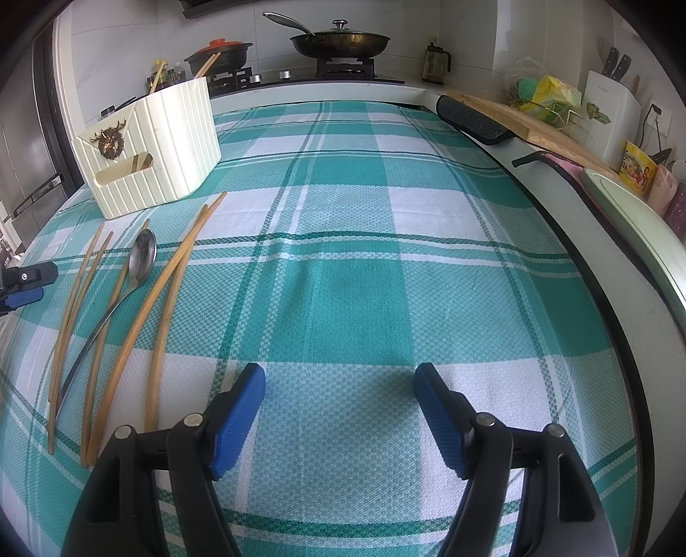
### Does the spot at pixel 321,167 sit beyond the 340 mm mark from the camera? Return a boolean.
false

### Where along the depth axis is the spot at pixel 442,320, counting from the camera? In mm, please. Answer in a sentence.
The spot at pixel 442,320 is at a depth of 137 mm.

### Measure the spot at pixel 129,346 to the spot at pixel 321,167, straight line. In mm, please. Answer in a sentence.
A straight line from the spot at pixel 129,346 to the spot at pixel 321,167 would be 242 mm long.

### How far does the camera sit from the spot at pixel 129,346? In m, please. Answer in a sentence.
From the lens, the spot at pixel 129,346 is about 0.125 m away.

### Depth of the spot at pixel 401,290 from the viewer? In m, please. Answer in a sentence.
The range from the camera to the spot at pixel 401,290 is 0.150 m.

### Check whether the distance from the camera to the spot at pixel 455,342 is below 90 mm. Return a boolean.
false

